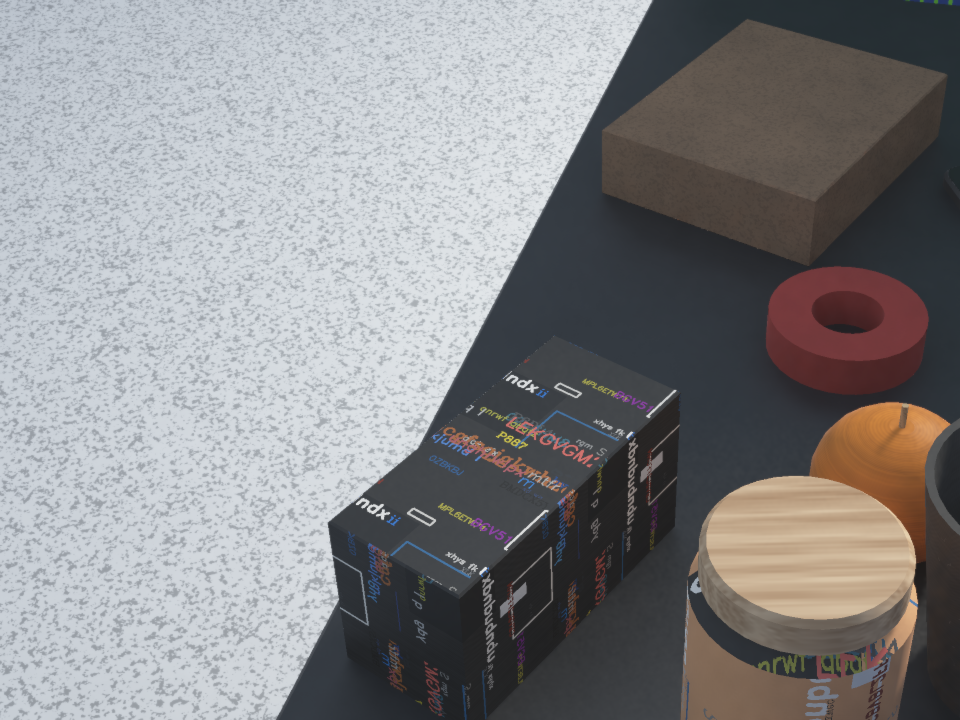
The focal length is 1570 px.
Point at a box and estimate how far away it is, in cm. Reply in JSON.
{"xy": [506, 528], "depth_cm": 53.0}
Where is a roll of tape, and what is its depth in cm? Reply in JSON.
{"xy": [843, 352], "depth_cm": 67.8}
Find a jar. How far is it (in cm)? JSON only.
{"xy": [798, 606], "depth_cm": 44.4}
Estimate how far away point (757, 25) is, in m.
0.877
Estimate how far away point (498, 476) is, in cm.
55.0
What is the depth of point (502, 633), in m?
0.541
